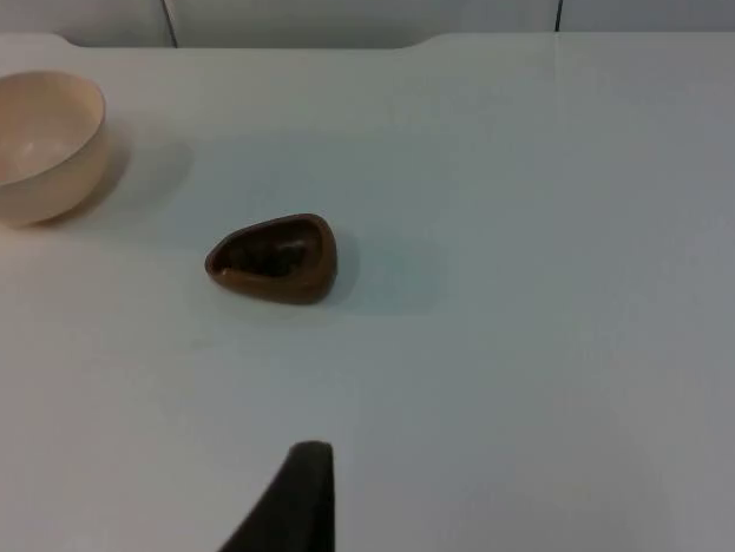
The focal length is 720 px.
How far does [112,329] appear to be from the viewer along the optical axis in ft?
1.657

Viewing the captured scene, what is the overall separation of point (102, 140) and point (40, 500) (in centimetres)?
27.5

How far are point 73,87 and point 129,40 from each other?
8.18 inches

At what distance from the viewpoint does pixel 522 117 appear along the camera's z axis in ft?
2.108

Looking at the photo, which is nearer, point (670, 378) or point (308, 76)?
point (670, 378)

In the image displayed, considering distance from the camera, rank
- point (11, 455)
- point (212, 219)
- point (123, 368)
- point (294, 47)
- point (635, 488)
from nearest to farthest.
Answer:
point (635, 488) → point (11, 455) → point (123, 368) → point (212, 219) → point (294, 47)

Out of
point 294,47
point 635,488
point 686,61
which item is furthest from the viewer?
point 294,47

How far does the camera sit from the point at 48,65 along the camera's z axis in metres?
0.743

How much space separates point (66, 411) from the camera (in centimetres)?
46.2

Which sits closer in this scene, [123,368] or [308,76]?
[123,368]

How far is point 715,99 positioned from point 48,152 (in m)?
0.584

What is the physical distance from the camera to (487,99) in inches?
26.16

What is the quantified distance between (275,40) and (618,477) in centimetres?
56.0

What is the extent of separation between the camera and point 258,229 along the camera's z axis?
51.6 centimetres

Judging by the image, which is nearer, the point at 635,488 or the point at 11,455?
the point at 635,488

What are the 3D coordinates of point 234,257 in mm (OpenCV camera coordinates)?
(-95, -13, 512)

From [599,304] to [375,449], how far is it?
187mm

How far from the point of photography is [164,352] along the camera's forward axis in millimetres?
489

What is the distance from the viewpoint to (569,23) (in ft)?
2.359

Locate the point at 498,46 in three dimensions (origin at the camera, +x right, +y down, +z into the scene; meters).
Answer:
(0.129, -0.227, 0.723)

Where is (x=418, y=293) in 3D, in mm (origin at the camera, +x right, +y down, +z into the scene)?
(36, 12, 512)

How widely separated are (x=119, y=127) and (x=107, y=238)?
146 mm

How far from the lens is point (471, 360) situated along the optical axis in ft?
1.542
